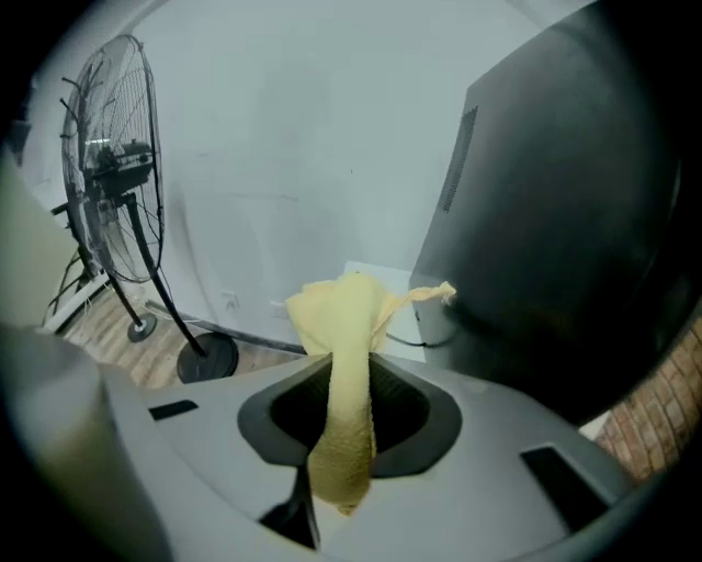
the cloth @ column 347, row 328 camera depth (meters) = 0.108
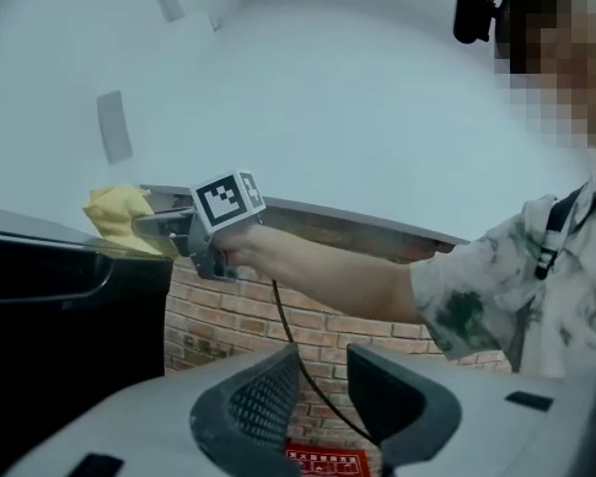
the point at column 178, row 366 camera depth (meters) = 0.579
